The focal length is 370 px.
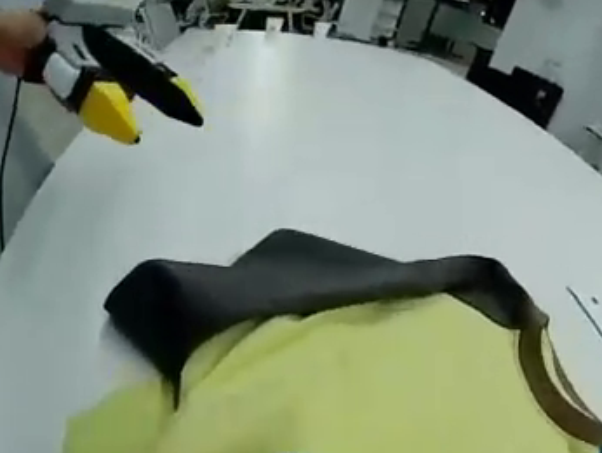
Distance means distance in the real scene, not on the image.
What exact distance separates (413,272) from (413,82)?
902 mm

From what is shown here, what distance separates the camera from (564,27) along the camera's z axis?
6.204 ft

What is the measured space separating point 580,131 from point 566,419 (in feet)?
9.110

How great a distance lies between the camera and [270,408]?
0.542 ft

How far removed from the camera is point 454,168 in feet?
1.640

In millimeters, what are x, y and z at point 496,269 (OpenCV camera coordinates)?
(164, 32, 277)

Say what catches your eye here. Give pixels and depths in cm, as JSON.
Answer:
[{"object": "garment", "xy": [380, 424], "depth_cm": 17.1}]

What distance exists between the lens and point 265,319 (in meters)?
0.192

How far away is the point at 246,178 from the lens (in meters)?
0.378

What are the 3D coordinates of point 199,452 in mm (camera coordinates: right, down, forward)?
(-48, 90, 129)

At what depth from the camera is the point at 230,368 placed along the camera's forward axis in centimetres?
17.5

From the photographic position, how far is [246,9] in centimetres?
435.3

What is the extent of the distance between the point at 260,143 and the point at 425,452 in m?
0.388

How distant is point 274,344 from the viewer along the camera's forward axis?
18.9 cm

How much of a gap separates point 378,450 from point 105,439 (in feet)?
0.478

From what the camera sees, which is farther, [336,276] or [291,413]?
[336,276]

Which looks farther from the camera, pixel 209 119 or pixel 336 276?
pixel 209 119
